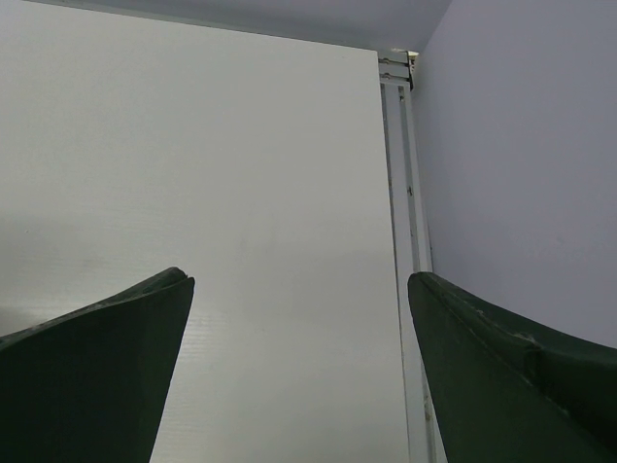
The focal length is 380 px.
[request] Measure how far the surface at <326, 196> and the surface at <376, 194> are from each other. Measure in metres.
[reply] 0.064m.
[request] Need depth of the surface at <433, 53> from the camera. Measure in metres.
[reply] 0.552m.
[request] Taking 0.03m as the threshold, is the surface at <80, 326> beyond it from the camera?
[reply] Yes.
